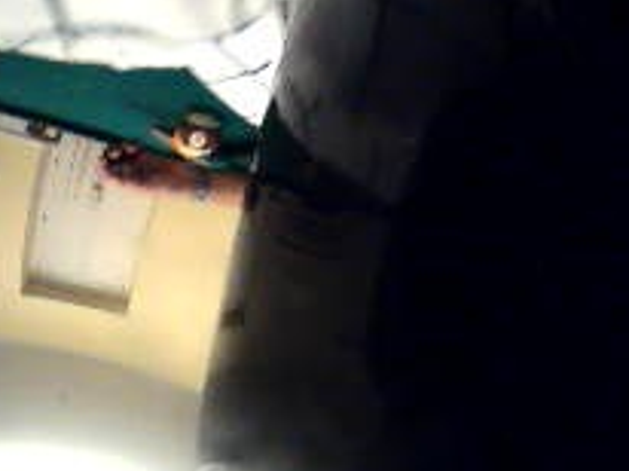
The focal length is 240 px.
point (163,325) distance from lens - 8.0 ft
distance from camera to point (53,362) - 5.2 ft
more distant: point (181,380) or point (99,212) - point (181,380)
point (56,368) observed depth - 5.1 ft
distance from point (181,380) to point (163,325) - 3.0 ft
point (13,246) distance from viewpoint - 3.5 ft
